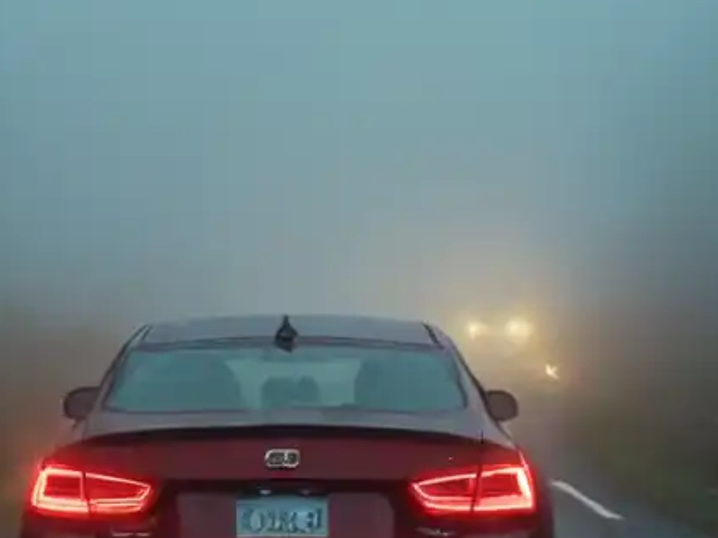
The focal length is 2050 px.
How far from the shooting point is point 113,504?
759cm

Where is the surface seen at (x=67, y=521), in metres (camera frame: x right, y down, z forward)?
(-1.09, 0.95, 7.63)

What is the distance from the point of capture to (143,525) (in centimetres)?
754

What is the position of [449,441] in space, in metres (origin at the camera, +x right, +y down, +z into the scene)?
(0.34, 0.64, 7.70)

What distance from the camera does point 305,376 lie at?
9026 millimetres

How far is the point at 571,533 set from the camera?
52.8 feet

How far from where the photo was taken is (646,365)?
43660 millimetres

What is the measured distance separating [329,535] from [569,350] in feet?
156

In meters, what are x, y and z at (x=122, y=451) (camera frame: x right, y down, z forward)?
(-0.89, 0.69, 7.66)

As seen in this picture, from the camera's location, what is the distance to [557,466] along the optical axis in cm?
2365

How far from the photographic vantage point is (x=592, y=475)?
22636 millimetres

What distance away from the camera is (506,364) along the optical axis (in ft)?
131

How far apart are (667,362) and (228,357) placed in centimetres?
3471

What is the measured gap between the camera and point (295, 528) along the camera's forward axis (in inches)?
296
